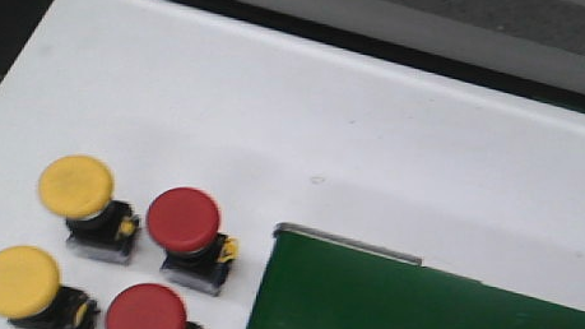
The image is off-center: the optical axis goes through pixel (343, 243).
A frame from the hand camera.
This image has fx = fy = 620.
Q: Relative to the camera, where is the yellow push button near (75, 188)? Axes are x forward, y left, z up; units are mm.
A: (324, 138, 28)
